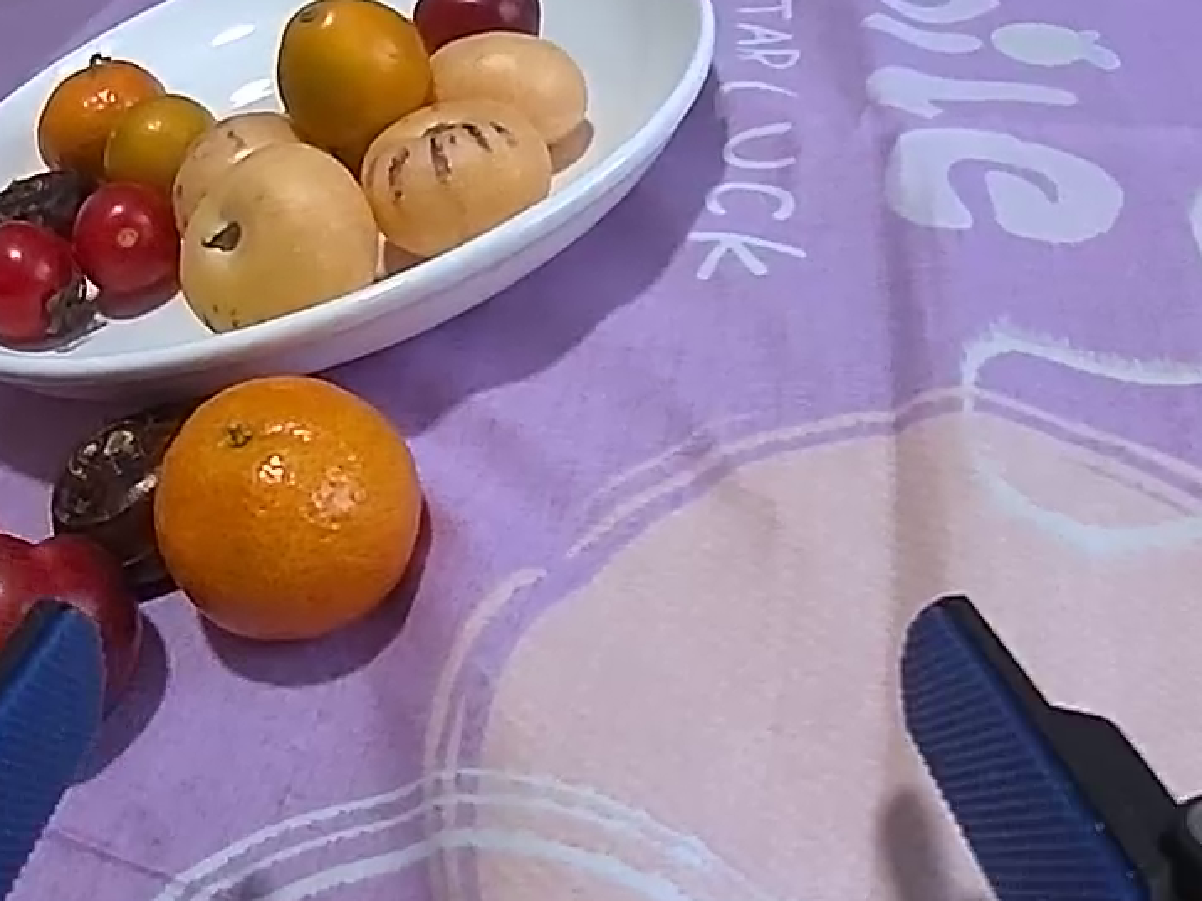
<question>How far is the white bowl at (x=621, y=0) from me, looking through this camera (m)? Round it. Just the number.</question>
<answer>0.31</answer>
<question>Please work out how wide the fruit at (x=286, y=509) is. Measure in m. Round it. Just the number.</question>
<answer>0.05</answer>
<question>Please report the distance between the lens and the fruit at (x=286, y=509). Measure in m. Round it. Just the number.</question>
<answer>0.16</answer>
<question>How far is the white bowl at (x=621, y=0) from the fruit at (x=286, y=509) (m)? Round it. Just the number.</question>
<answer>0.21</answer>
